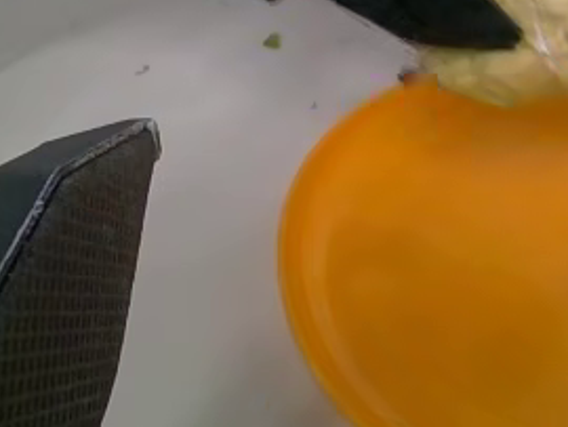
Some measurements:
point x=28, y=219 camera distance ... 7.0 centimeters.
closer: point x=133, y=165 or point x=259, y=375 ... Point x=133, y=165.
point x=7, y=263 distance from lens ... 6.7 centimeters.
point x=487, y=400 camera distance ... 26.6 centimeters.
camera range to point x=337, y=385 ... 26.3 centimeters.
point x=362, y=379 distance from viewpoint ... 26.9 centimeters.
